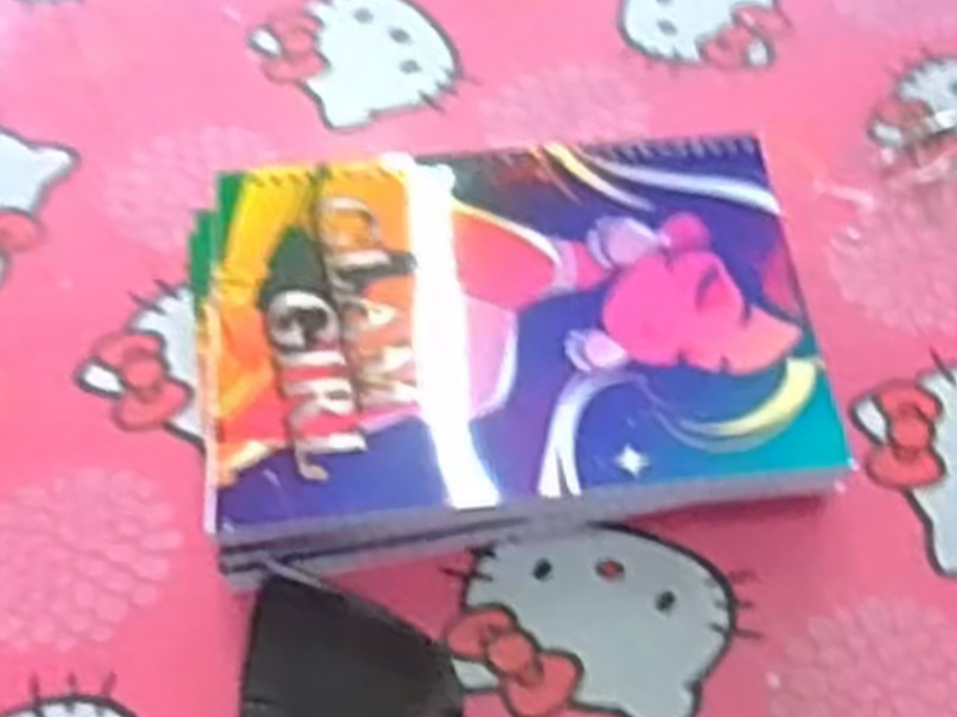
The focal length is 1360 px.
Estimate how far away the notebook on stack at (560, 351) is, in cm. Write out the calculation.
Endpoints: (200, 375), (807, 306)
Actual size ≈ 20.5 cm
Apparent size = sqrt((807 - 200)^2 + (375 - 306)^2) = 611 px
Depth = focal length * actual size / apparent size = 1360 * 20.5 / 611 = 45.6 cm
